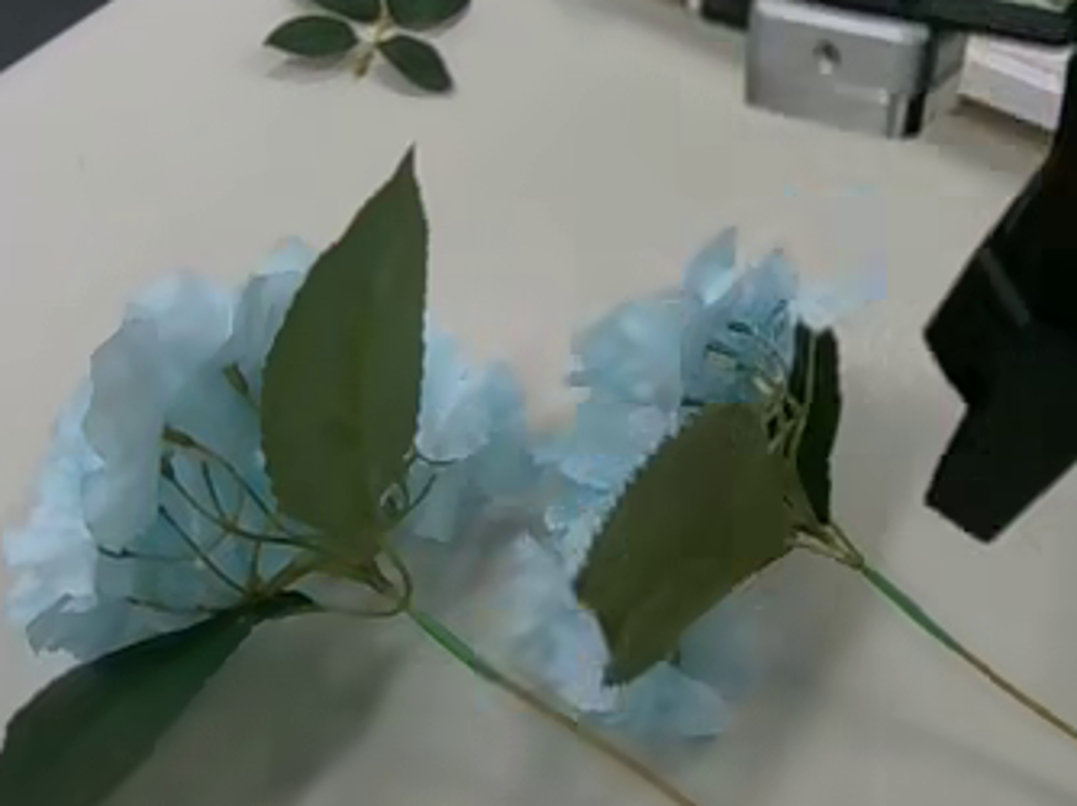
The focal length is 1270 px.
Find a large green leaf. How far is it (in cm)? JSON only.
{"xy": [717, 501], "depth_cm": 35.8}
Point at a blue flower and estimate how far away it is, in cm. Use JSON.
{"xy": [159, 485], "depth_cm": 34.7}
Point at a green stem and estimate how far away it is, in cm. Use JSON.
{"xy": [433, 630], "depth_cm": 38.0}
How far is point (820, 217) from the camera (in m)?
0.59
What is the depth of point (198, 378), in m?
0.35
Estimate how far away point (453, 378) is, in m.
0.43
